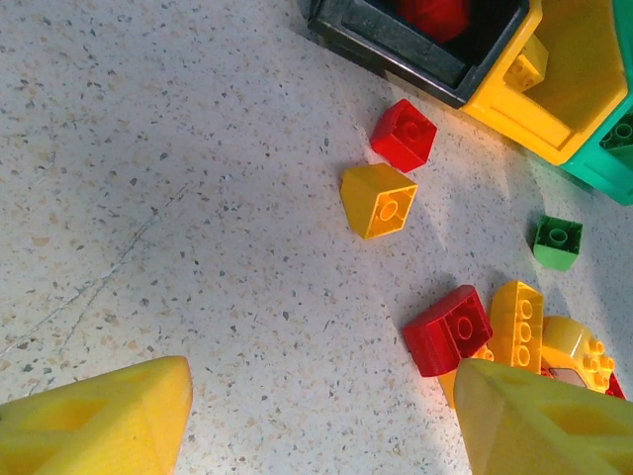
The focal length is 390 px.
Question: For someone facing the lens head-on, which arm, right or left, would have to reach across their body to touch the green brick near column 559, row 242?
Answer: Right

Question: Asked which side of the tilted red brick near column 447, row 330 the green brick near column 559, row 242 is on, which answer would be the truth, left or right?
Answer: Right

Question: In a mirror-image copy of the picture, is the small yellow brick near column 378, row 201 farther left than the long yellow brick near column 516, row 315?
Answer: No

